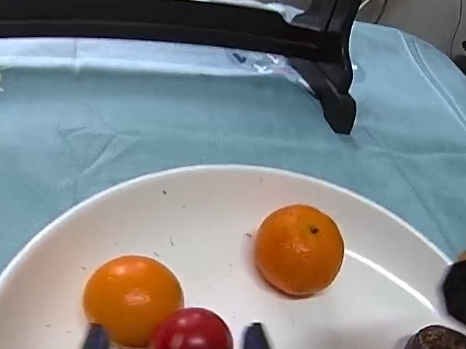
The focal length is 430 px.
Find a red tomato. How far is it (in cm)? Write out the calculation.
Position in the image: (191, 343)
Endpoints: (150, 348), (232, 348)
Size in pixels = 232 - 150 = 82 px
True size ≈ 2.6 cm
Distance = focal length · true size / size in pixels = 430 · 2.6 / 82 = 13.6 cm
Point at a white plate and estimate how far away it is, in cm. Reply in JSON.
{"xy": [195, 220], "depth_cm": 21.7}
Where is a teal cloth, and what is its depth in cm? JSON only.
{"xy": [23, 128], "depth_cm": 25.9}
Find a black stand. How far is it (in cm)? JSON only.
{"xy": [315, 39], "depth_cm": 34.9}
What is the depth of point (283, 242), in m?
0.195
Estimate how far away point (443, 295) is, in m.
0.104
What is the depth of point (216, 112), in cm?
30.9
